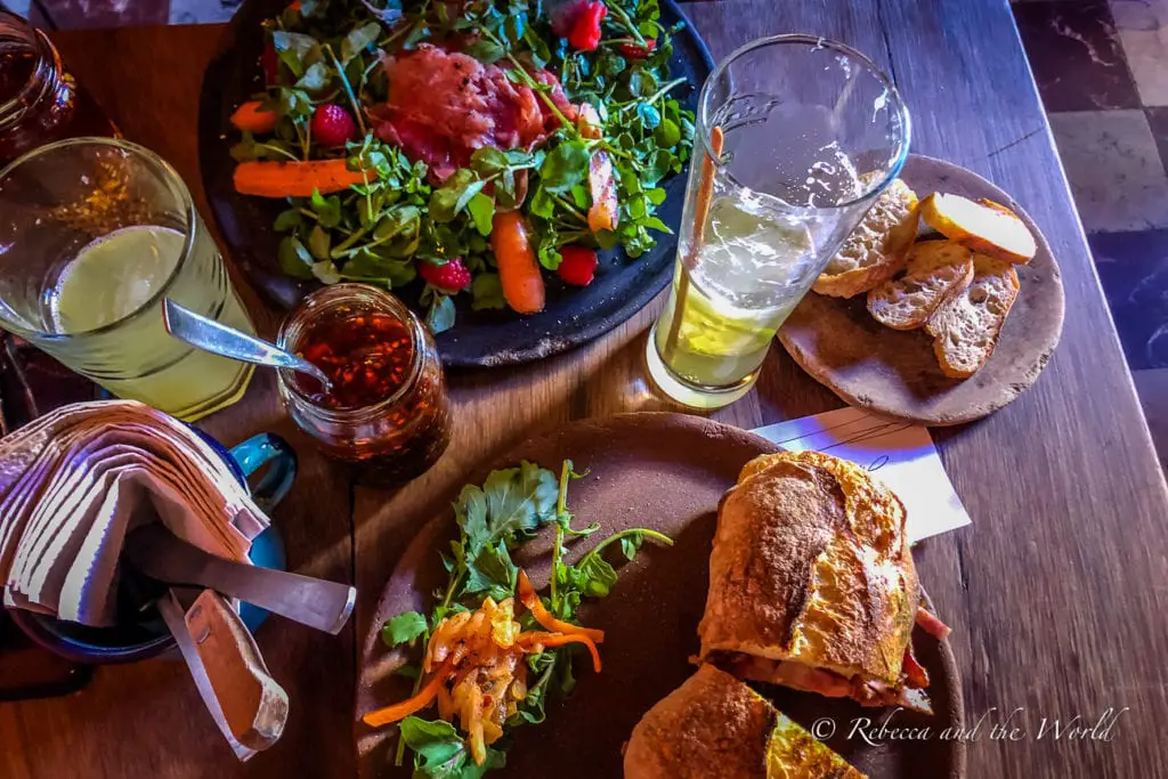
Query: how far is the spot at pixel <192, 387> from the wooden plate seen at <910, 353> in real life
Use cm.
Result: 30.8 cm
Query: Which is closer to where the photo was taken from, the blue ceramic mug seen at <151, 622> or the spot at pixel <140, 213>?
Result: the blue ceramic mug seen at <151, 622>
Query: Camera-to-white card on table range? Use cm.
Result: 49.8 cm
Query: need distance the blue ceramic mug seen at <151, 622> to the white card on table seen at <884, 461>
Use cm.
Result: 30.2 cm
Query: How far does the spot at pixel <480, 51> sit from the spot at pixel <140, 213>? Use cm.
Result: 16.7 cm
